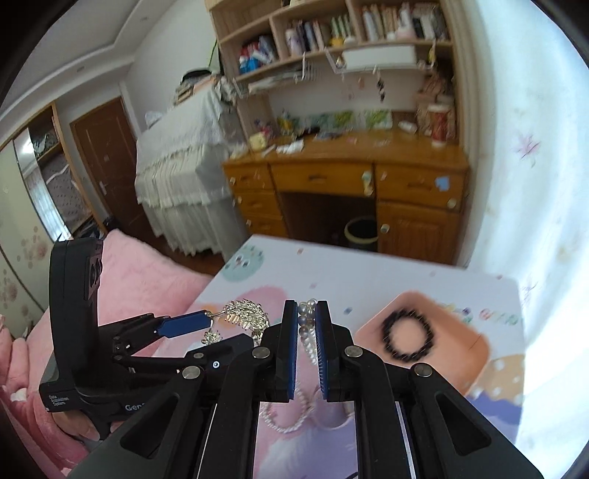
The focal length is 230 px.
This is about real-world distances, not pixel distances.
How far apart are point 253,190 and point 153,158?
1289mm

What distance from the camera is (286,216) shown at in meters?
1.24

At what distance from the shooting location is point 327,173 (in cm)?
92.8

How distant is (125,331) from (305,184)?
3.228ft

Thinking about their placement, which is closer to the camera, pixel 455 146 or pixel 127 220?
pixel 455 146

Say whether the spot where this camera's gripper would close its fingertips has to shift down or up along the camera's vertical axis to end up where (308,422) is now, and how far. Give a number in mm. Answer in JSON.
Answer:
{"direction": "down", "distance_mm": 217}

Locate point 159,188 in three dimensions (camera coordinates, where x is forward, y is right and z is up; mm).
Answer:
(1588, -1212, 538)

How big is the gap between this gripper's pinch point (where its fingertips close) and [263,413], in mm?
278

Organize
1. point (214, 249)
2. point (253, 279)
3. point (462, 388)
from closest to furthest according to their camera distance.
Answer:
point (462, 388), point (253, 279), point (214, 249)

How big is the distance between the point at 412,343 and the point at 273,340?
0.33 meters

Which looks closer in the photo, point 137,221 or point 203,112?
point 203,112

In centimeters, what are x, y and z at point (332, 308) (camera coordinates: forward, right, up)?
(42.3, 5.7, -10.9)

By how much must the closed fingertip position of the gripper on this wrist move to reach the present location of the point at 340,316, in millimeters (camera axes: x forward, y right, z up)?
(277, 68, -84)

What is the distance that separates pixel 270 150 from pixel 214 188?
17.72 inches

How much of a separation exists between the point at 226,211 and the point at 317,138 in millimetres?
745

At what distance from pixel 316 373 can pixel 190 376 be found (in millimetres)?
316

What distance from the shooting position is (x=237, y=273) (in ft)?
1.86

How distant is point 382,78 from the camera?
0.96 m

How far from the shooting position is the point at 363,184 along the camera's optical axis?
87.2 cm

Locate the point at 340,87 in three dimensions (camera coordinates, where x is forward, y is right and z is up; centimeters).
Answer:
(112.3, 23.1, 101.2)

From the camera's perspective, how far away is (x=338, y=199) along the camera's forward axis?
1387mm

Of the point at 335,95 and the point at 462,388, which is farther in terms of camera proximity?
the point at 335,95

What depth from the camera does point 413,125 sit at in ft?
3.25

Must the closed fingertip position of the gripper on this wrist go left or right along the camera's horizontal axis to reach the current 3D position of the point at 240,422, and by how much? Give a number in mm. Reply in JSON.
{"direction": "left", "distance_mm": 18}

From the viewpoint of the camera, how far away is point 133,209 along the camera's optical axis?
95.48 inches

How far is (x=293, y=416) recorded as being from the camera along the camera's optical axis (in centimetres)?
27.9

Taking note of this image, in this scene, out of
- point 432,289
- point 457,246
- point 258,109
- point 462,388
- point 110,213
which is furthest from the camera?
point 110,213
